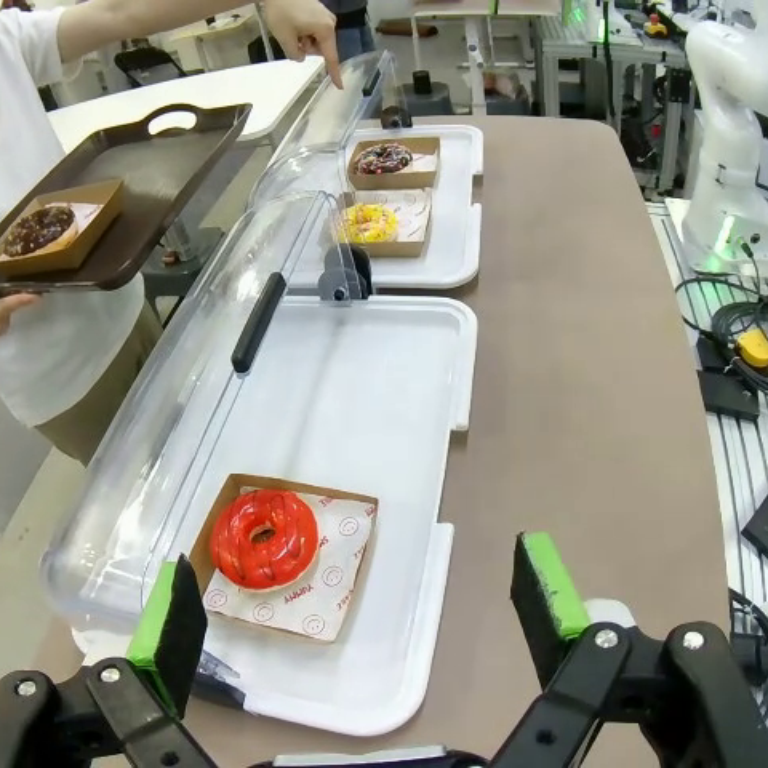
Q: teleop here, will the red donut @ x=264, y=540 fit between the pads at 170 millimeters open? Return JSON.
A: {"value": true}
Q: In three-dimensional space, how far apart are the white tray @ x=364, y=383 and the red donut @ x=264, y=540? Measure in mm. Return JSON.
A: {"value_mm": 209}
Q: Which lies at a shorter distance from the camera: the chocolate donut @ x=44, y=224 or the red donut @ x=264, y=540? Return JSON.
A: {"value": "red donut"}
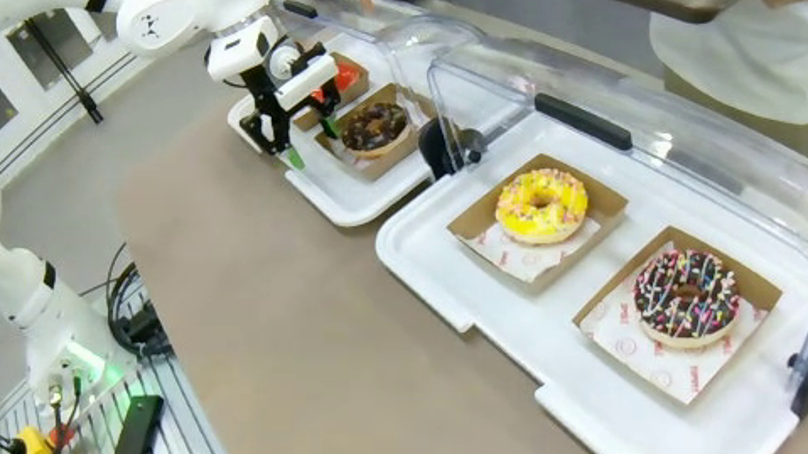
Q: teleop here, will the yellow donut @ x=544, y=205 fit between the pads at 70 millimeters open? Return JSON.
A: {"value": false}
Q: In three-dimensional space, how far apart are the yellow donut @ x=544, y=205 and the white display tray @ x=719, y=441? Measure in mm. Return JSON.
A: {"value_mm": 301}
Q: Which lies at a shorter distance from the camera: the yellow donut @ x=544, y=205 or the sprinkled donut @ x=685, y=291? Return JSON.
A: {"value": "sprinkled donut"}
